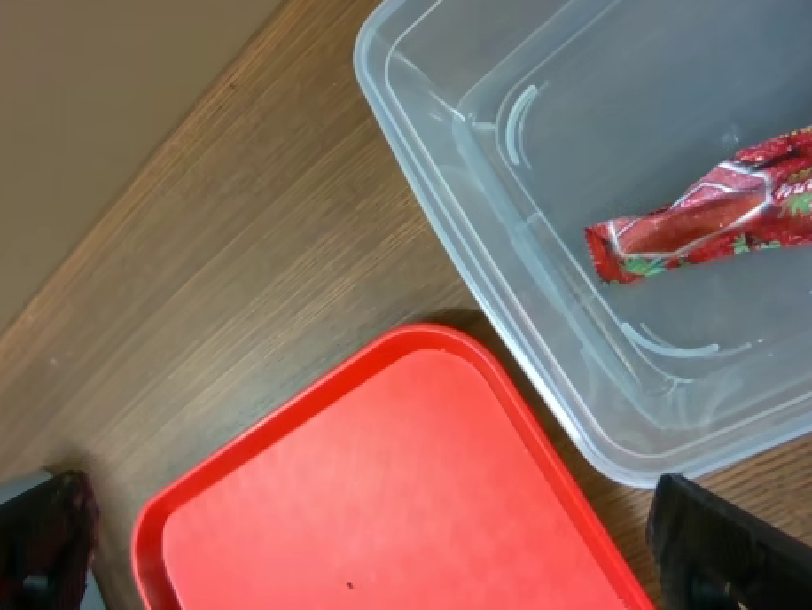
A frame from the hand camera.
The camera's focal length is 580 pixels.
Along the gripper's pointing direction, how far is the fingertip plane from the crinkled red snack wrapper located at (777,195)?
approx. 14 cm
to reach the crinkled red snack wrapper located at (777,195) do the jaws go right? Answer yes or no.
yes
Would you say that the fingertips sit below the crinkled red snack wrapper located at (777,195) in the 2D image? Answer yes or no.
yes
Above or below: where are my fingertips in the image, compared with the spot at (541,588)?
above
